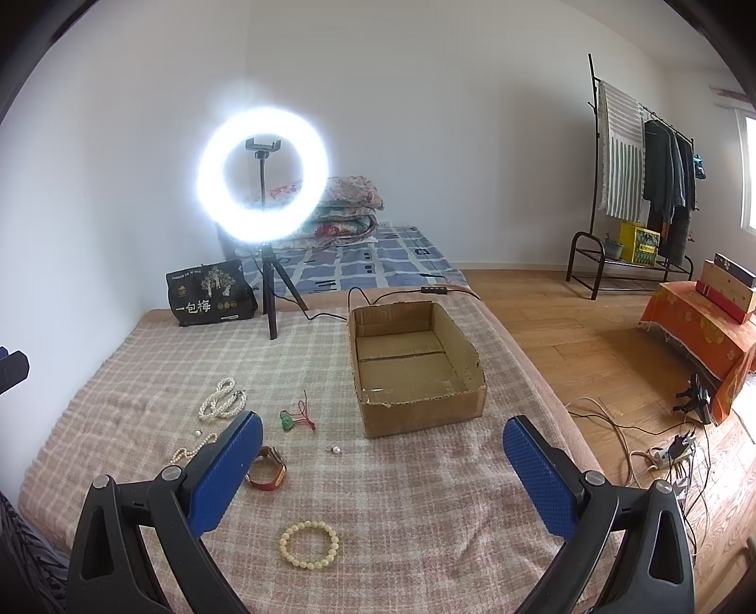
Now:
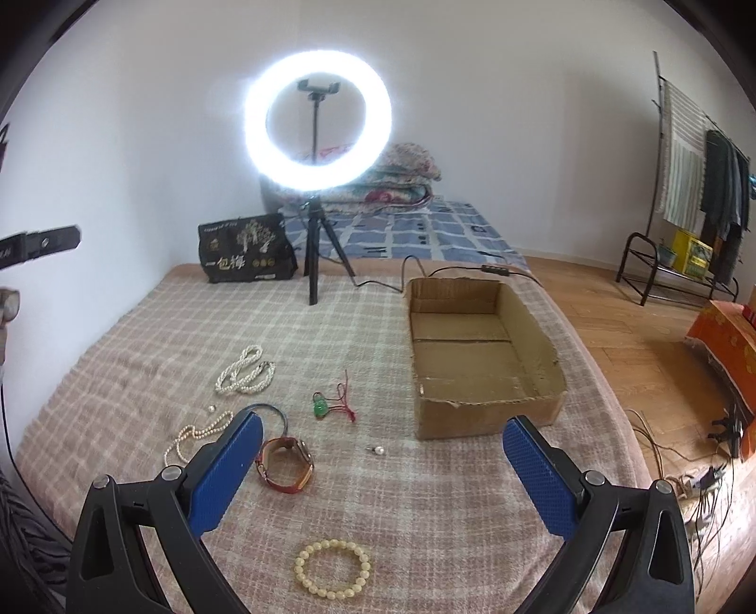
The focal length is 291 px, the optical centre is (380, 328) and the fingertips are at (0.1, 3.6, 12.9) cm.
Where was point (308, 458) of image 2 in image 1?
[280, 461]
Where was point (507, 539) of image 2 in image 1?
[447, 508]
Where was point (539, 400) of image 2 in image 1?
[458, 395]
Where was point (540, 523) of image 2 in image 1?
[475, 494]
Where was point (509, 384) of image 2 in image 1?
[441, 387]
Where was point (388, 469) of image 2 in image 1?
[344, 464]
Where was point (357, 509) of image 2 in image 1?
[323, 496]
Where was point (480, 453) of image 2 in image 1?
[419, 444]
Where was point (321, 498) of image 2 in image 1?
[294, 491]
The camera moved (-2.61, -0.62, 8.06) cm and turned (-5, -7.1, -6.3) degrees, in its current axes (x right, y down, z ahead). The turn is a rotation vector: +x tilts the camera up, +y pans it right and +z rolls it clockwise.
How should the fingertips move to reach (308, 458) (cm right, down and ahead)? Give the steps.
Same point in image 1: (280, 461)
Lens distortion: too large to triangulate
Estimated depth ≈ 25.6 cm
Right of the camera ≈ -7.0 cm
Down from the camera ≈ 12.6 cm
Offset = (right, down, depth) − fingertips = (-7.0, 12.6, 25.6) − (0.1, 3.6, 12.9) = (-7.1, 9.0, 12.7) cm
If I closed now, would that point be between the fingertips? no
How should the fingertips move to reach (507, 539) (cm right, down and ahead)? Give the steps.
Same point in image 1: (447, 508)
Lens distortion: too large to triangulate
Estimated depth ≈ 18.4 cm
Right of the camera ≈ 11.0 cm
Down from the camera ≈ 18.3 cm
Offset = (right, down, depth) − fingertips = (11.0, 18.3, 18.4) − (0.1, 3.6, 12.9) = (10.9, 14.7, 5.5) cm
If I closed now, would that point be between the fingertips? no
